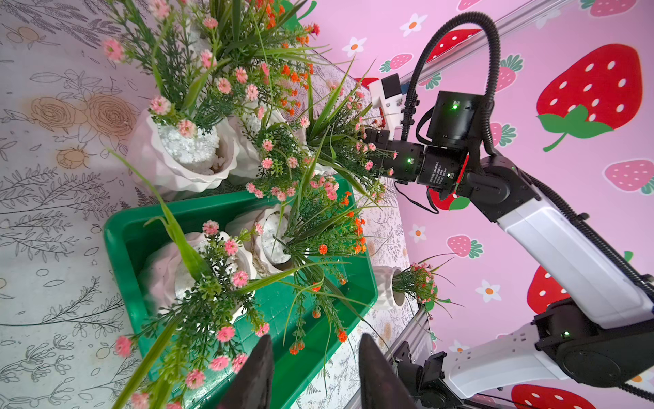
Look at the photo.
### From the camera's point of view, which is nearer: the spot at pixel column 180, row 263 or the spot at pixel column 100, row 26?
the spot at pixel column 180, row 263

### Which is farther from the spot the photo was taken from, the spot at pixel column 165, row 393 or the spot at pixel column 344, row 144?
the spot at pixel column 344, row 144

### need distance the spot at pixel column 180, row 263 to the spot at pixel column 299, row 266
approximately 10.7 centimeters

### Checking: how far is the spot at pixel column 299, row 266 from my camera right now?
approximately 23.6 centimeters

